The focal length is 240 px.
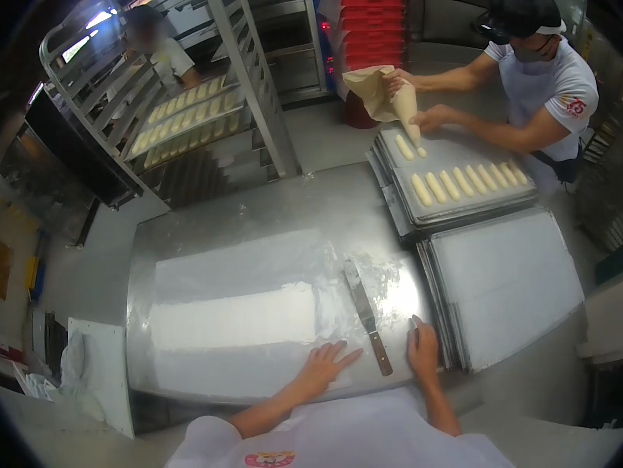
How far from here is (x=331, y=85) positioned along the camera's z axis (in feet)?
6.811

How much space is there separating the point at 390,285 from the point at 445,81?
66.5cm

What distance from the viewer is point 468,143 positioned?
0.554 meters

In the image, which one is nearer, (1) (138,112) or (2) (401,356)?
(2) (401,356)

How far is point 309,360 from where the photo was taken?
1.577ft

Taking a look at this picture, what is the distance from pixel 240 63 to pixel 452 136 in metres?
0.605

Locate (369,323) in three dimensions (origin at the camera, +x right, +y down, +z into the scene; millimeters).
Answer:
(143, 222, 553)

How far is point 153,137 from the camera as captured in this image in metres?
0.578

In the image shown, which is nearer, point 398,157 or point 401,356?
point 401,356

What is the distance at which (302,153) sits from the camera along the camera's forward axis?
2.317m

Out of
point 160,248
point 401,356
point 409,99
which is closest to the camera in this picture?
point 401,356

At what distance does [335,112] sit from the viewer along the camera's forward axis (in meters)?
2.089

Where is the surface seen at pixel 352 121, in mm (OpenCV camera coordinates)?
(392, -1094, 2128)

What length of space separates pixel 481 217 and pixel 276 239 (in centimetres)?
57.1

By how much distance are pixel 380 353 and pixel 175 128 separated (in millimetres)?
819

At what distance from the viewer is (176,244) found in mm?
739

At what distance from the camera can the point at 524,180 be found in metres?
0.491

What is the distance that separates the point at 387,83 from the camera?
1.973ft

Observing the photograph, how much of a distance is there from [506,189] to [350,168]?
516 mm

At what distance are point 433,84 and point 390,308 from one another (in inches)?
27.13

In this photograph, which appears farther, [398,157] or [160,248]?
[160,248]

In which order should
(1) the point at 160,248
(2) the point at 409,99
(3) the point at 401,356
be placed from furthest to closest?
1. (1) the point at 160,248
2. (2) the point at 409,99
3. (3) the point at 401,356

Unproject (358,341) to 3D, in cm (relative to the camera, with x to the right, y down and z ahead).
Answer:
(11.4, 26.9, 54.4)
